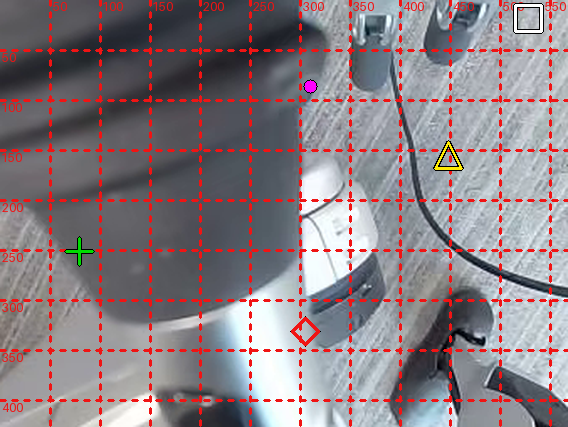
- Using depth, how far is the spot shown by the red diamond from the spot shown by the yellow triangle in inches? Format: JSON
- {"estimate_in": 22.3}
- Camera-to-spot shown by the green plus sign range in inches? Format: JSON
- {"estimate_in": 2.7}
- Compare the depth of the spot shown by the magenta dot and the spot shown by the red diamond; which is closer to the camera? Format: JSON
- {"estimate": "spot shown by the magenta dot"}
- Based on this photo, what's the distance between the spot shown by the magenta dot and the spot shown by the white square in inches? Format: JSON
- {"estimate_in": 24.9}
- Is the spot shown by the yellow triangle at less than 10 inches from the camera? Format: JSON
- {"estimate": false}
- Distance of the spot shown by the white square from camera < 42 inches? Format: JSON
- {"estimate": true}
